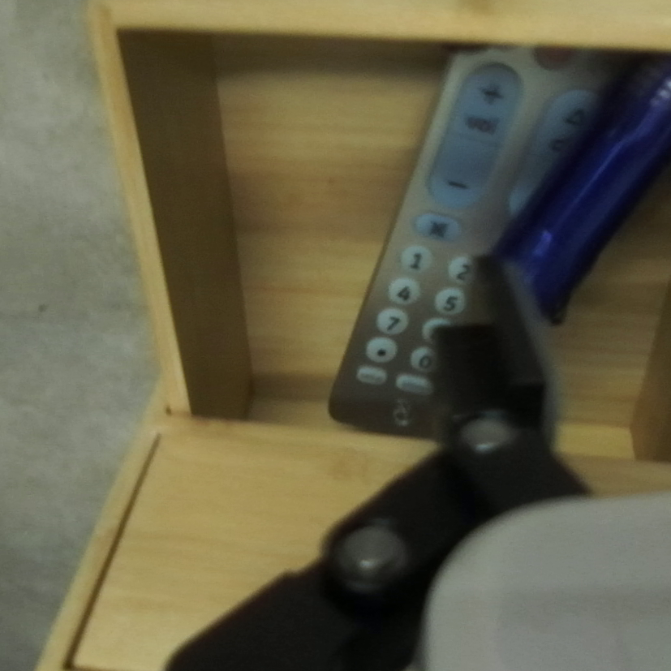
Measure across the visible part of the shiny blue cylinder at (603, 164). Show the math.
True span: about 1.9 cm
Edges: (578, 147), (644, 193)
Apparent span = sqrt((644 - 578)^2 + (193 - 147)^2) = 80 px
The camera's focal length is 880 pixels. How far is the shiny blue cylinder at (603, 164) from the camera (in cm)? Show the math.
Distance = focal length * true span / apparent span = 880 * 1.9 / 80 = 20.9 cm
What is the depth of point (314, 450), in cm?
24.2
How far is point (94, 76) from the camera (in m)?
0.28
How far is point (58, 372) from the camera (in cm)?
38.1
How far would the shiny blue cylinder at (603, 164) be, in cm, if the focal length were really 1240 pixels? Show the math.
Distance = focal length * true span / apparent span = 1240 * 1.9 / 80 = 29.4 cm
